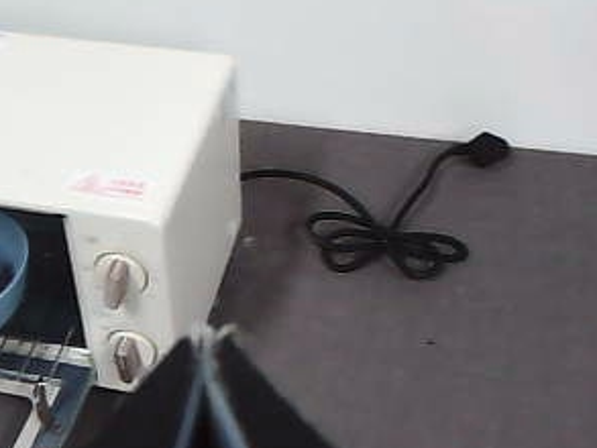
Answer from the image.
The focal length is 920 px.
depth gap point [416, 94] vs point [11, 165]: 0.363 m
closest between point [269, 90] and point [214, 131]: point [214, 131]
depth of the bowl at [5, 294]: 0.599 m
sensor-to-point [115, 115] distance: 0.638 m
the bowl at [5, 294] to point [269, 90] straight line: 0.447 m
point [172, 275] or point [373, 371] in front: point [172, 275]
